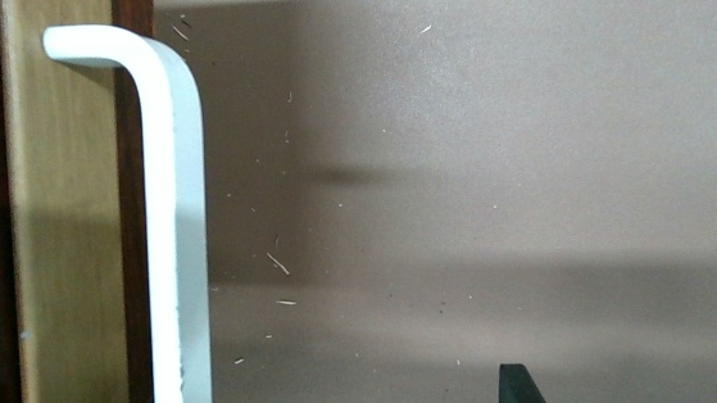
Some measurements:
Q: what is distance of the white bar at 177,267 to the camera
[mm] Digits only.
A: 106
Q: Shift needed to aim at the white bar at 177,267, excluding any forward motion? [mm]
A: 34 to the left, 51 up
